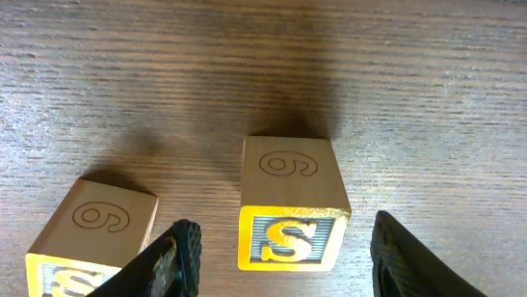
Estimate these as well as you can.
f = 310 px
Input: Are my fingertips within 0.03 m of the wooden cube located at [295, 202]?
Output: yes
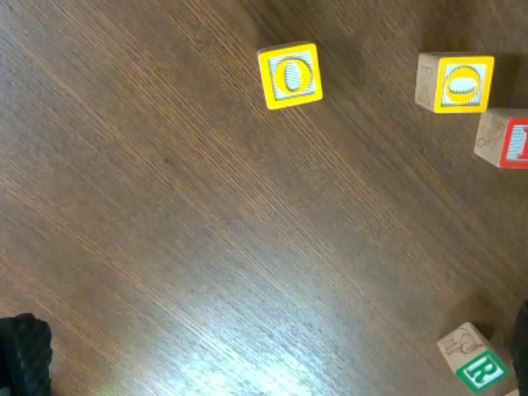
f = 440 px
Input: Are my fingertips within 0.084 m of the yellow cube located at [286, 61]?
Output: no
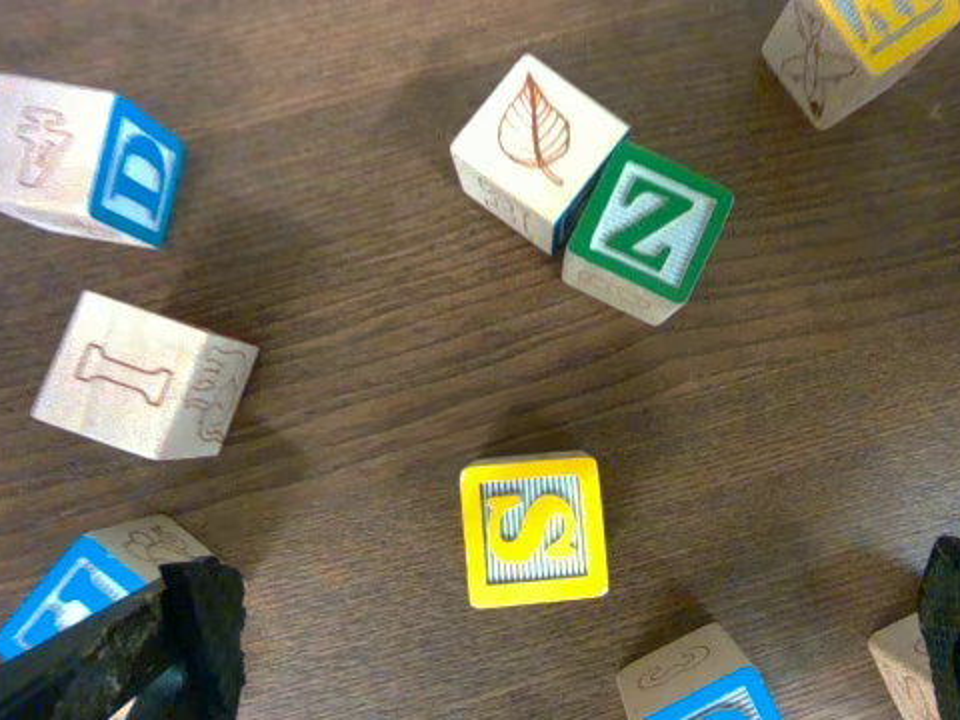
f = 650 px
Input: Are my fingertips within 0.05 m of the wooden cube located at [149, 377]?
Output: no
